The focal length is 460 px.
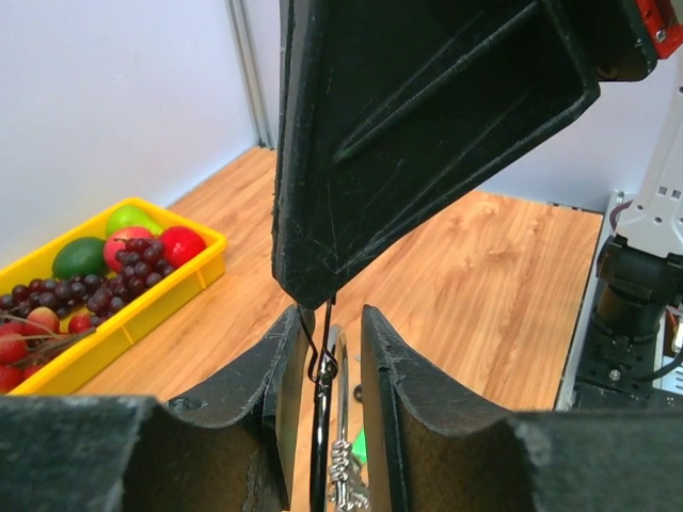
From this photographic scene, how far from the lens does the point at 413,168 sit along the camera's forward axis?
0.339ft

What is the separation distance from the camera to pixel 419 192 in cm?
10.7

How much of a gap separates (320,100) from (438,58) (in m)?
0.03

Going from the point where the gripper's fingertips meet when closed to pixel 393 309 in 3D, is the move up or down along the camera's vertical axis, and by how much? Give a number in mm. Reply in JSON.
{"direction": "down", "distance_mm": 52}

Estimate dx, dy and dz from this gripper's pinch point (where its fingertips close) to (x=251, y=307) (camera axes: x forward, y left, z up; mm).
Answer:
(488, 122, -53)

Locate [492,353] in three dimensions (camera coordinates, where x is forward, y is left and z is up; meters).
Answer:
(0.541, -0.177, -0.115)

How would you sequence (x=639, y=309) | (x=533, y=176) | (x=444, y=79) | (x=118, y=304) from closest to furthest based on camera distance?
(x=444, y=79)
(x=639, y=309)
(x=118, y=304)
(x=533, y=176)

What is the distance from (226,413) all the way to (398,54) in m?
0.07

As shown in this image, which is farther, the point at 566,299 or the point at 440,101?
the point at 566,299

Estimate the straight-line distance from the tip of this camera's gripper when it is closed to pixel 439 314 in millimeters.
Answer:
470

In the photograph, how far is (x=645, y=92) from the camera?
26.04 inches

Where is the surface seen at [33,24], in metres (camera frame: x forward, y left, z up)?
(0.621, 0.421, 0.318)

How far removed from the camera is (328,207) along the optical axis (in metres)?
0.10

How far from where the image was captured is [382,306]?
0.62m

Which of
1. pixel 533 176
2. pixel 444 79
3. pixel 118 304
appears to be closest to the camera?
pixel 444 79

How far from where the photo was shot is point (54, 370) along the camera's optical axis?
0.50m

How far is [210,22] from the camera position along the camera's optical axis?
0.88 metres

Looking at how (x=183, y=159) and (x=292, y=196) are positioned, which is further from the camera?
(x=183, y=159)

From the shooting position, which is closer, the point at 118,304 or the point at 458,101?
the point at 458,101

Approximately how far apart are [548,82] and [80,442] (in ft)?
0.34

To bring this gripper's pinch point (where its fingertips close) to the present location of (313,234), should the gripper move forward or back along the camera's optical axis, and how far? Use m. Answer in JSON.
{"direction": "back", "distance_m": 0.046}

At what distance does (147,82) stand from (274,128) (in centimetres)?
31.6

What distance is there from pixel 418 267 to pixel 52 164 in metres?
0.57

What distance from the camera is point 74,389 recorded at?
54.4 centimetres

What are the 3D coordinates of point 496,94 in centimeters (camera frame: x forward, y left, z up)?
(10.0, -3.4, 3.5)

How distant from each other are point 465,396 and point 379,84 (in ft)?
0.20

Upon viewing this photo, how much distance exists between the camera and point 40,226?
696 millimetres
